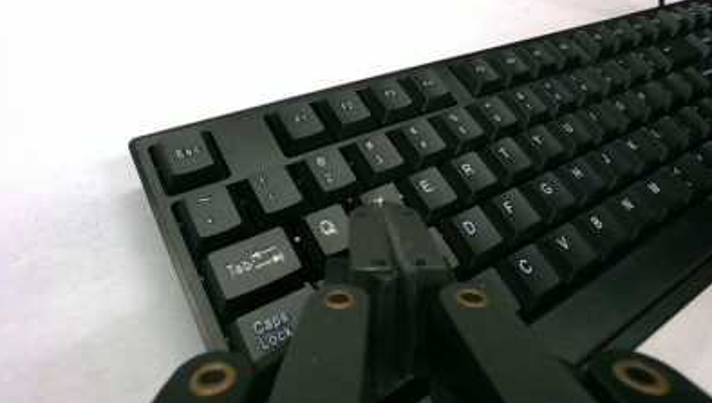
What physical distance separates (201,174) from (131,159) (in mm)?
40

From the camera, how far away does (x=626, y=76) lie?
0.634 ft

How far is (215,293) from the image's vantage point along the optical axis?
0.101 meters

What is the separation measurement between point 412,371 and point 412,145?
8.2 cm

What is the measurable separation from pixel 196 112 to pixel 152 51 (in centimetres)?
4.1

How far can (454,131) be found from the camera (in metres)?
0.146

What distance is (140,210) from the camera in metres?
0.128

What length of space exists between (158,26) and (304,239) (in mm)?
133

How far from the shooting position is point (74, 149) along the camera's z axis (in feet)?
0.442

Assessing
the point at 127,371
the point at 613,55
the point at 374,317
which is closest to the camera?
the point at 374,317

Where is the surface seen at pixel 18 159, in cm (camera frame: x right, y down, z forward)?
(-11.3, -1.4, 12.8)

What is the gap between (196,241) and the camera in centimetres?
10.7

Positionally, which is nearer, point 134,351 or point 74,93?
point 134,351

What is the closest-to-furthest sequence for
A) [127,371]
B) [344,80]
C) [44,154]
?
[127,371], [44,154], [344,80]

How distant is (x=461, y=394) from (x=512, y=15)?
250 millimetres

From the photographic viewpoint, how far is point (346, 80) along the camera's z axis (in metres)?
0.182

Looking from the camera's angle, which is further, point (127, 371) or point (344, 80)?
point (344, 80)

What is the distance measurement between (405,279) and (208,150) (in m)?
0.077

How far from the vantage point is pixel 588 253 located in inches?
5.15

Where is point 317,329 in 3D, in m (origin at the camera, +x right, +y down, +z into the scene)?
(-0.006, 0.020, 0.060)

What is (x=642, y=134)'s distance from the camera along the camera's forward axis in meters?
0.172

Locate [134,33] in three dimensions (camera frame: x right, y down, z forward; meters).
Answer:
(-0.098, -0.074, 0.171)

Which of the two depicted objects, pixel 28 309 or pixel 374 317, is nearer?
pixel 374 317
